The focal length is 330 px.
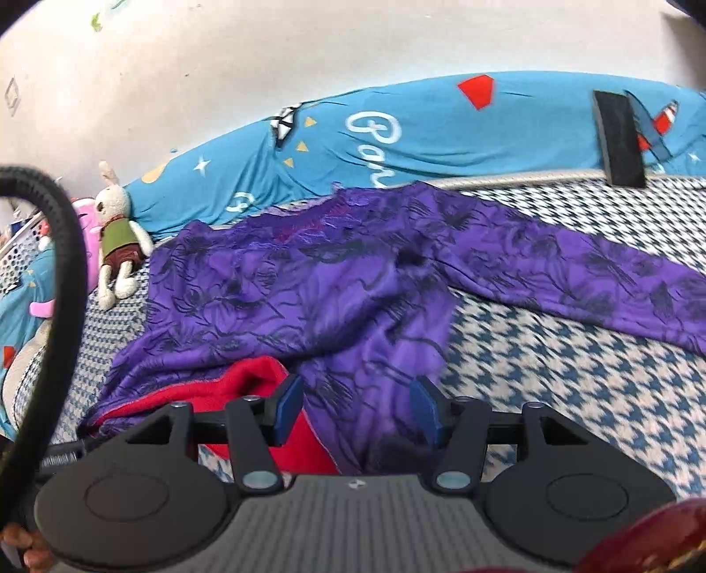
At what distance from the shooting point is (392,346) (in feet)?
0.765

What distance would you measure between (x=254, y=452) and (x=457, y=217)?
0.352 meters

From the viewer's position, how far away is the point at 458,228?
0.352 metres

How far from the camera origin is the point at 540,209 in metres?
0.359

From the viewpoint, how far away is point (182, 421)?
7.6cm

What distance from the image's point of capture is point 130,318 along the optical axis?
486 millimetres

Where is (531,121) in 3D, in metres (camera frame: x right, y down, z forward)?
(0.265, -0.280, 0.389)

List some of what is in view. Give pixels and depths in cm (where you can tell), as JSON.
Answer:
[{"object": "sleeve", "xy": [596, 273], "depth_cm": 24.6}, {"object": "black cable", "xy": [66, 273]}]

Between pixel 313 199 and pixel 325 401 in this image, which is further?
pixel 313 199

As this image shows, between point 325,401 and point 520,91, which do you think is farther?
point 520,91

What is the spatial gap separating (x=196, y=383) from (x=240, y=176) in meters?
0.439

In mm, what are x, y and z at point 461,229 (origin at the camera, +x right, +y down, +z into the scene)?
(117, -86, 348)

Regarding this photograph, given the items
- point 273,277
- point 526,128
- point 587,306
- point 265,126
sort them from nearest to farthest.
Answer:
1. point 587,306
2. point 273,277
3. point 526,128
4. point 265,126

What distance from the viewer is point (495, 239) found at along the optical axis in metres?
0.329

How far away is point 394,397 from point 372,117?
43.7 cm

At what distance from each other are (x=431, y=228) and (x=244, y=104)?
51.3 centimetres

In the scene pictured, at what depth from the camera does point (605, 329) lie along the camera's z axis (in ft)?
0.726

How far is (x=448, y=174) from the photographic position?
0.463m
